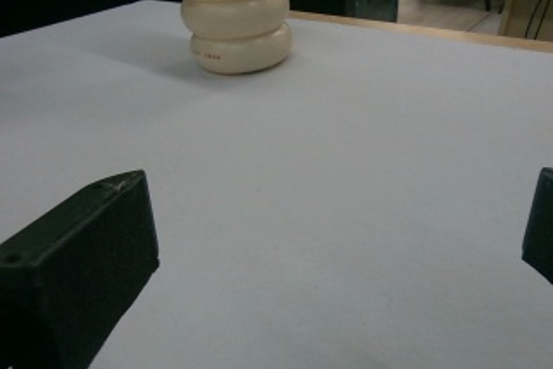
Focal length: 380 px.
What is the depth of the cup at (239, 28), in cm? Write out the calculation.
Real size ≈ 9.3 cm
Edges: (188, 28), (288, 28)
Size in the image = 288 − 188 = 100 px
Depth = focal length × real size / size in the image = 380 × 9.3 / 100 = 35.3 cm
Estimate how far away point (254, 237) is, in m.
0.192
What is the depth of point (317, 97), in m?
0.313
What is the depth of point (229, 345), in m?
0.146
